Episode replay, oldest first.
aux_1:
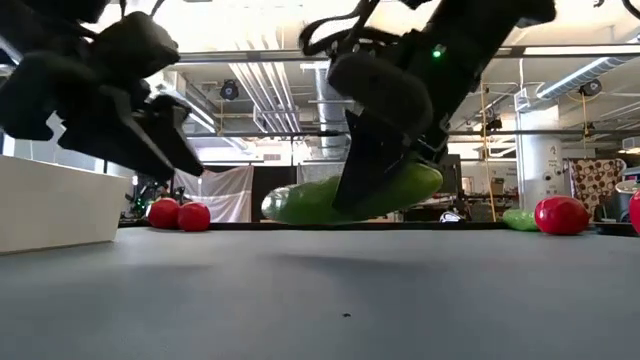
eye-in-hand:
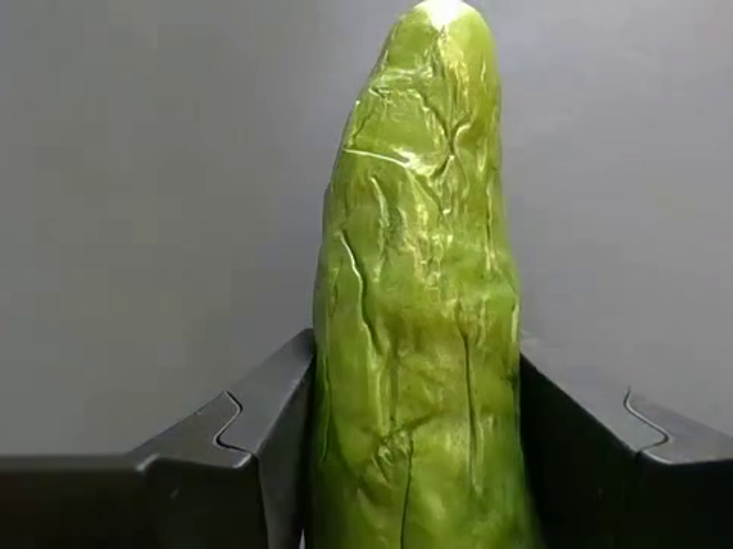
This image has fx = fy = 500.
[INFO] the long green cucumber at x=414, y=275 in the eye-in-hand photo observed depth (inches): 3.1
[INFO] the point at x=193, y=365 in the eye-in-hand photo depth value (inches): 5.7
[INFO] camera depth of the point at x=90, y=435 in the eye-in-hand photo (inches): 5.5
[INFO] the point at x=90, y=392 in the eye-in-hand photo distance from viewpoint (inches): 5.6
